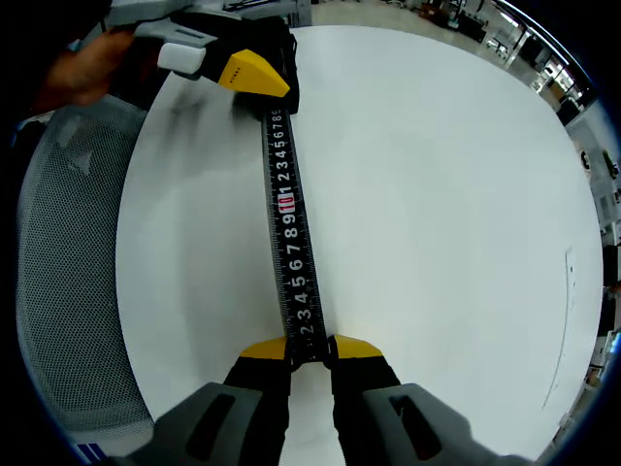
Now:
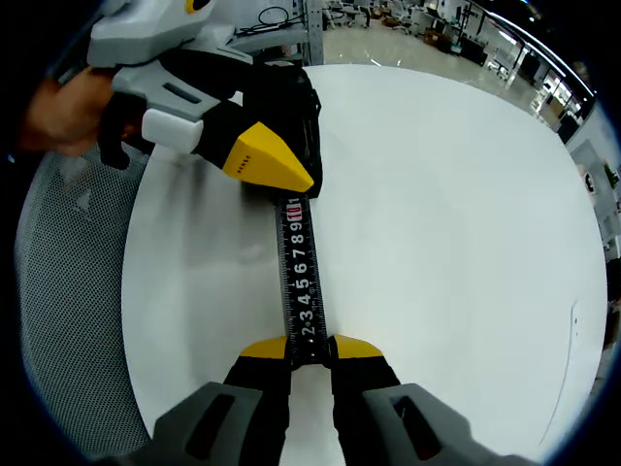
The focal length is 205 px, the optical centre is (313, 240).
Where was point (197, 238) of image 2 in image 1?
[191, 158]
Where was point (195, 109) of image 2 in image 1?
[200, 41]
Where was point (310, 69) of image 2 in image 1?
[296, 30]
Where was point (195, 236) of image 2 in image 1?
[190, 157]
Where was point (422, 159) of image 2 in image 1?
[397, 93]
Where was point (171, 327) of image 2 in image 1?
[160, 241]
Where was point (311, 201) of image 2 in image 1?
[294, 119]
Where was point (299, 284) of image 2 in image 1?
[278, 171]
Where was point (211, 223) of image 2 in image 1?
[204, 145]
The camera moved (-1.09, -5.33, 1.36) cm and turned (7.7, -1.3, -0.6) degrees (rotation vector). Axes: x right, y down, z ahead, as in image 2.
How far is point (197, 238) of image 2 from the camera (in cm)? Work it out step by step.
Same point in image 1: (191, 158)
Lens distortion: too large to triangulate
Depth: about 15.2 cm
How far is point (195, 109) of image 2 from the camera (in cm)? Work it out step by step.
Same point in image 1: (200, 41)
Lens distortion: too large to triangulate
Depth: about 7.1 cm
